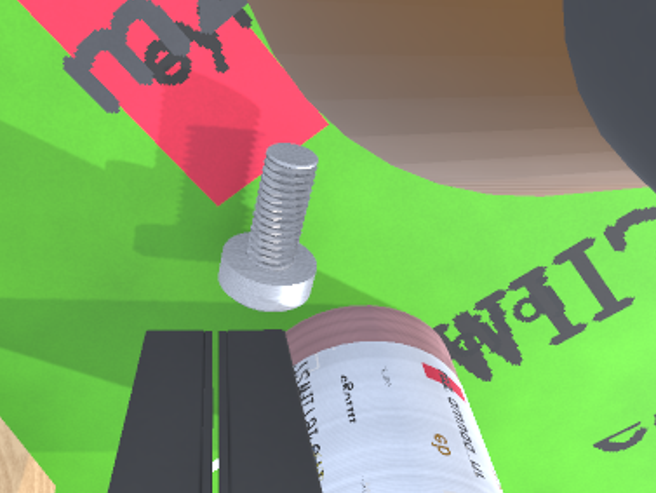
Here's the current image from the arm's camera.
Say the depth of the spot at x=86, y=115. [centimeters]
approximately 16.0 cm
Of the bolt at x=275, y=234 and the spot at x=61, y=316, which has the smaller depth?
the bolt at x=275, y=234
At what distance from the camera does the spot at x=28, y=178 appear? [centimeters]
approximately 16.6 cm
Which object lies further away from the lens, the spot at x=606, y=420 or the spot at x=366, y=263?
the spot at x=606, y=420
Work out how far the spot at x=310, y=243 is from the camera's viewpoint. [centimeters]
approximately 18.5 cm
How much distance separates the camera from the spot at x=251, y=185? [centimeters]
approximately 17.4 cm
